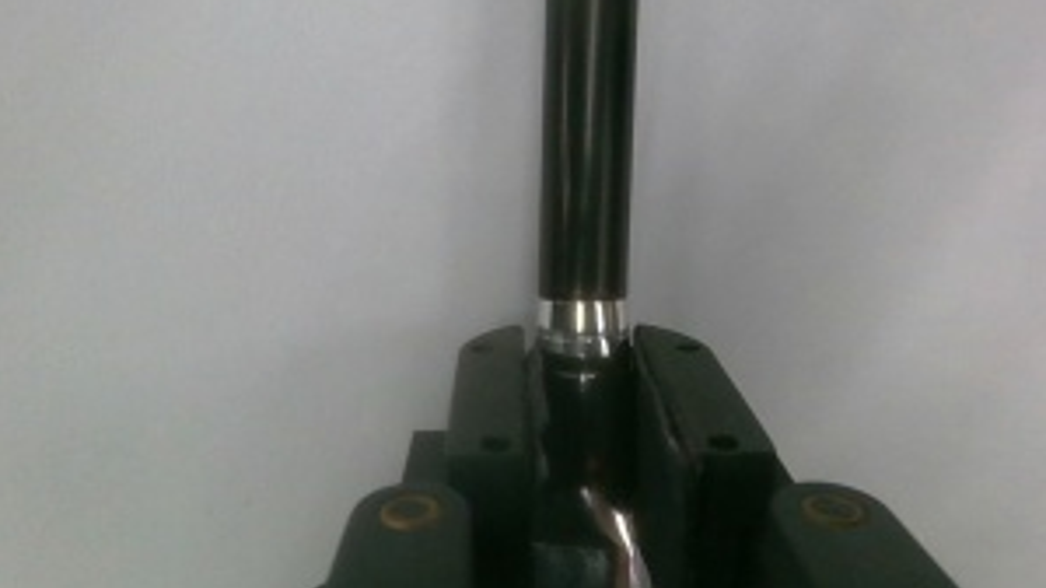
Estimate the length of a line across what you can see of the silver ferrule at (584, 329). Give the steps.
True size ≈ 1.0 cm
Edges: (540, 329), (627, 329)
Size in pixels = 627 - 540 = 87 px
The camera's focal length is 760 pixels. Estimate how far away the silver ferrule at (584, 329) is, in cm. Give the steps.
Distance from the camera = focal length · true size / size in pixels = 760 · 1.0 / 87 = 8.7 cm
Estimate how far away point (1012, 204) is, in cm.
12.0
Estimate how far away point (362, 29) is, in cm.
11.0
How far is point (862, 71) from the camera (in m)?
0.116
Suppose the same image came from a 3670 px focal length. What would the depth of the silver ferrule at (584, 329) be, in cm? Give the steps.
Distance from the camera = focal length · true size / size in pixels = 3670 · 1.0 / 87 = 42.2 cm
